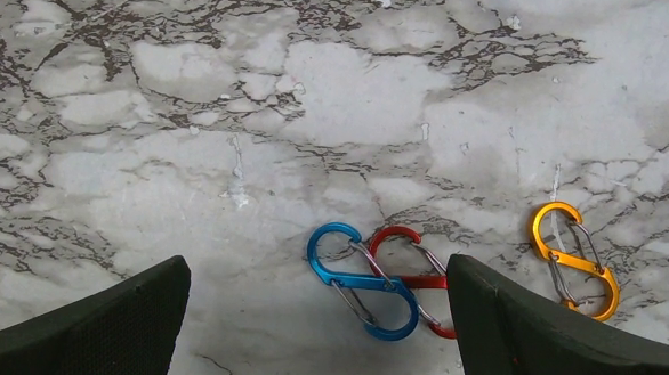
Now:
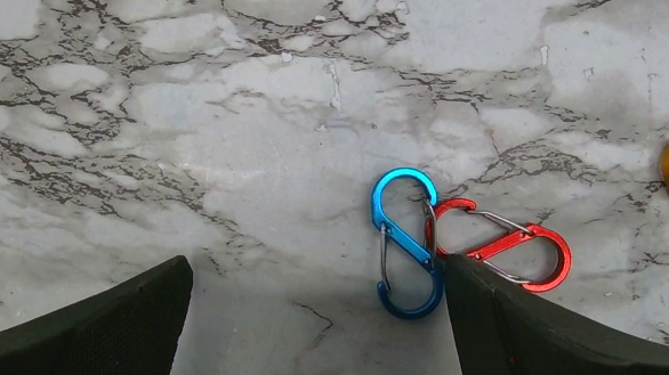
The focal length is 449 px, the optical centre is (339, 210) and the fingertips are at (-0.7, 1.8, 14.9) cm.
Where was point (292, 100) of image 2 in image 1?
[198, 169]
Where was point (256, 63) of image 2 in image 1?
[166, 135]
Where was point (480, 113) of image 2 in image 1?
[368, 182]
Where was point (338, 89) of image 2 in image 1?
[240, 159]
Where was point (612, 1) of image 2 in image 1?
[483, 86]
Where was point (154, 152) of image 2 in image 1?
[69, 214]
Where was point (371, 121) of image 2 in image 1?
[269, 188]
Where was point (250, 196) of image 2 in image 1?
[157, 255]
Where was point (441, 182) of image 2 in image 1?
[332, 244]
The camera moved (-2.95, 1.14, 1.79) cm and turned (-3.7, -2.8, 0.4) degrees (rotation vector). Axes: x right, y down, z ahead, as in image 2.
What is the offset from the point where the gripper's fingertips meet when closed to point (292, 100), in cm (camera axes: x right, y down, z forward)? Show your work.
Same point in image 1: (198, 169)
Lens distortion: small
Without the rotation = (198, 169) rotated by (3.7, 2.8, -0.4) degrees = (220, 141)
Disparity in x = 220 - 292 = -72 px
Pixels from centre = 220 - 339 = -119 px
Depth = (focal length × move right - pixels from centre × move ahead) / disparity = (449 × (-2.95) - (-119) × 1.79) / (-72) = (-1324.55 - (-213.01)) / (-72) = -1111.54 / (-72) = 15.4 cm
Right of the camera = (x - centre x) × depth / focal length = (292 - 339) × 15.4 / 449 = -1.6 cm
Down from the camera = (y - centre y) × depth / focal length = (100 - 210) × 15.4 / 449 = -3.8 cm
Offset = (right, down, depth) - fingertips = (-1.6, -3.8, 15.4) - (-0.7, 1.8, 14.9) = (-0.9, -5.6, 0.5) cm
If I closed now, would that point be between the fingertips? no
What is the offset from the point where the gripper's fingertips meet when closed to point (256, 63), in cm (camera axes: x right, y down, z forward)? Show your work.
Same point in image 1: (166, 135)
Lens distortion: small
Without the rotation = (166, 135) rotated by (3.7, 2.8, -0.4) degrees = (188, 108)
Disparity in x = 188 - 256 = -68 px
Pixels from centre = 188 - 339 = -151 px
Depth = (focal length × move right - pixels from centre × move ahead) / disparity = (449 × (-2.95) - (-151) × 1.79) / (-68) = (-1324.55 - (-270.29)) / (-68) = -1054.26 / (-68) = 15.5 cm
Right of the camera = (x - centre x) × depth / focal length = (256 - 339) × 15.5 / 449 = -2.9 cm
Down from the camera = (y - centre y) × depth / focal length = (63 - 210) × 15.5 / 449 = -5.1 cm
Offset = (right, down, depth) - fingertips = (-2.9, -5.1, 15.5) - (-0.7, 1.8, 14.9) = (-2.2, -6.9, 0.6) cm
If I closed now, would that point be between the fingertips? no
